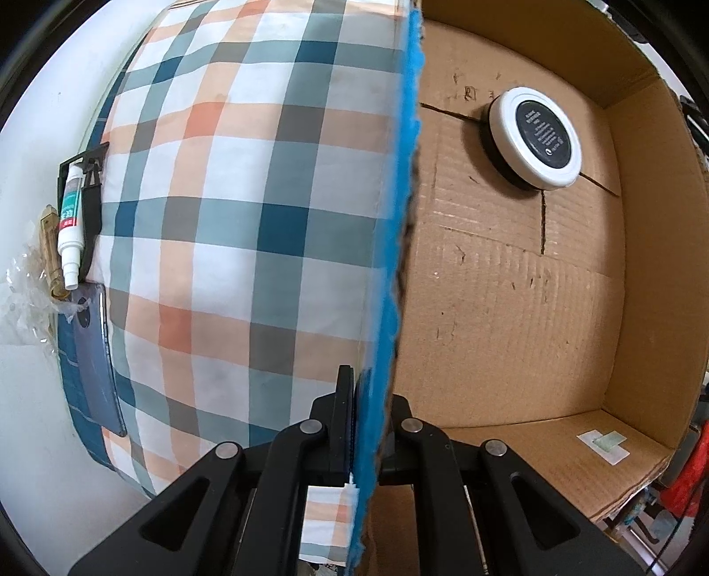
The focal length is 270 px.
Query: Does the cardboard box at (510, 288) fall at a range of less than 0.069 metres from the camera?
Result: no
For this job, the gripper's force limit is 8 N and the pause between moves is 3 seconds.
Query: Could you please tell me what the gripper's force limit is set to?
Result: 8 N
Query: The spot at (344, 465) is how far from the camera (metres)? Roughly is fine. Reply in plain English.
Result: Looks like 0.06 metres.
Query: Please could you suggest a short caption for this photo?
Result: Gripper above checked cloth and cardboard box
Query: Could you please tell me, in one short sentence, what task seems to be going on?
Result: A gripper seems to be moving small items into or out of a cardboard box.
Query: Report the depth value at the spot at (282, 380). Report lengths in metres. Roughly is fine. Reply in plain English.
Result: Estimated at 0.16 metres.
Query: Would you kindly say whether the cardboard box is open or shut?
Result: It is open.
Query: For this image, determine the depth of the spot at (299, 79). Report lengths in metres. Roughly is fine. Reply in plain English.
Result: Looks like 0.14 metres.
